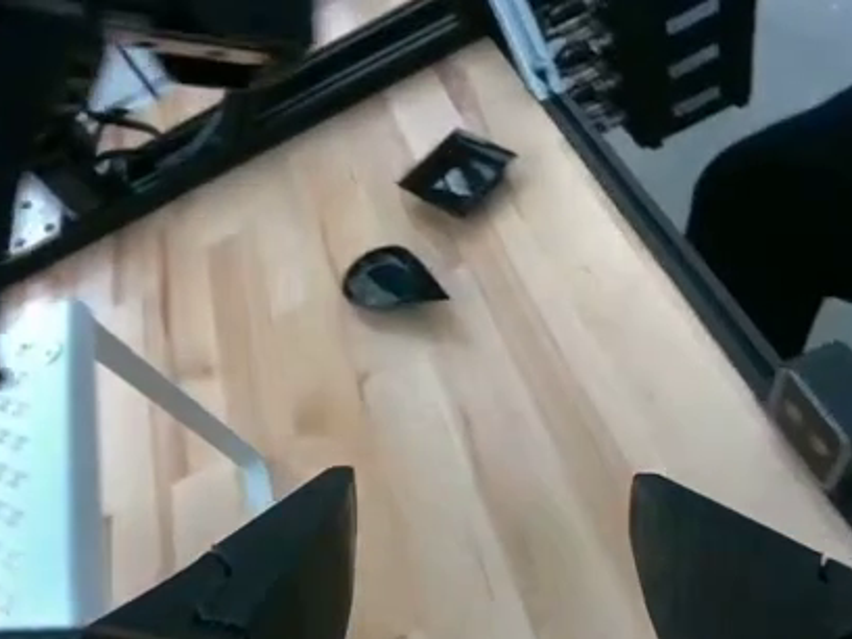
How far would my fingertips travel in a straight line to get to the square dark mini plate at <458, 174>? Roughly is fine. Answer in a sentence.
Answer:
Measured at the fingertips, my distance to the square dark mini plate at <458, 174> is 38 cm.
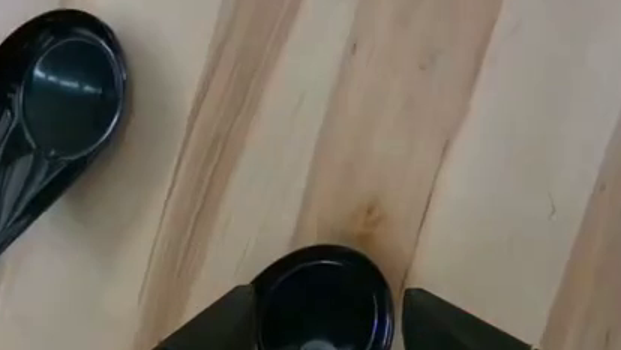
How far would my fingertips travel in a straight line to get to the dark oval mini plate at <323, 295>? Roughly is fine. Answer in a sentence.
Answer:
Measured at the fingertips, my distance to the dark oval mini plate at <323, 295> is 4 cm.
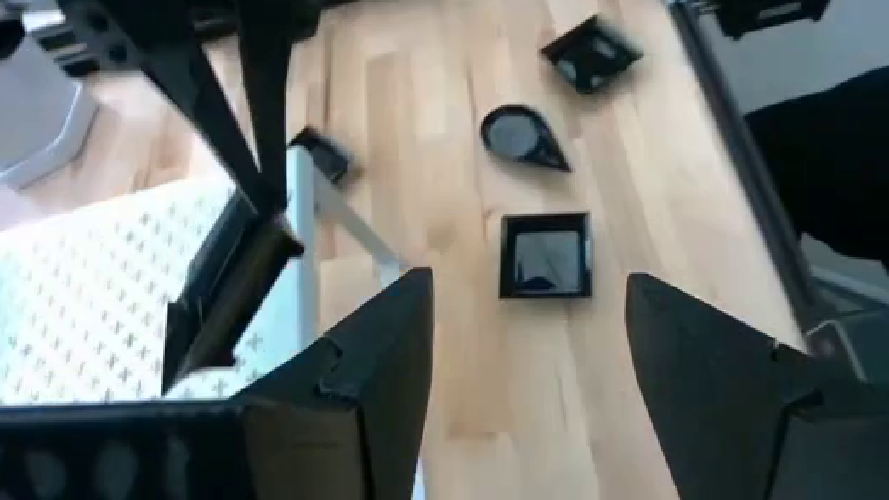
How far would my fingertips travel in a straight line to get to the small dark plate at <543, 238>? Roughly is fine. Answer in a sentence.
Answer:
Measured at the fingertips, my distance to the small dark plate at <543, 238> is 29 cm.
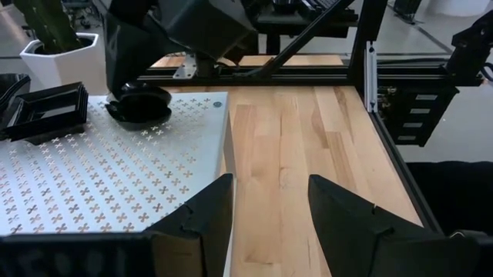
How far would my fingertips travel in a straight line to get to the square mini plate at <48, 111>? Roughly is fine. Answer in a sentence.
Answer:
Measured at the fingertips, my distance to the square mini plate at <48, 111> is 26 cm.
